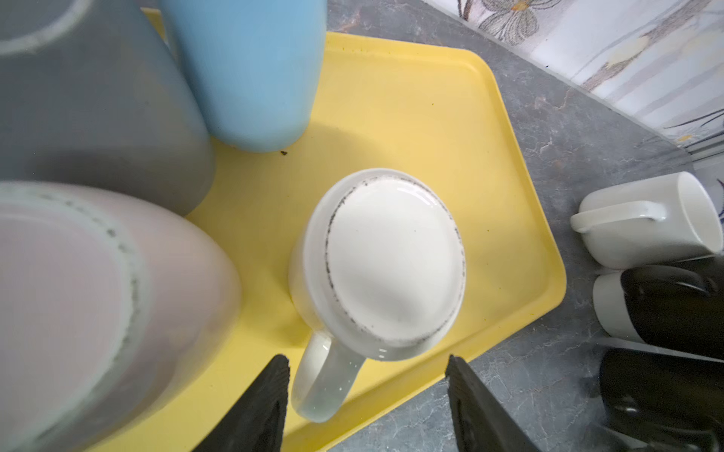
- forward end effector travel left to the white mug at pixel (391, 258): 3.0 centimetres
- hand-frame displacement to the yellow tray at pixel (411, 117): right: 4.2 centimetres / up: 6.4 centimetres / forward: 19.7 centimetres
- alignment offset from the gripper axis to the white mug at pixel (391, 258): right: 1.0 centimetres / up: 2.6 centimetres
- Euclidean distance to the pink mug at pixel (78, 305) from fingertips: 8.1 centimetres
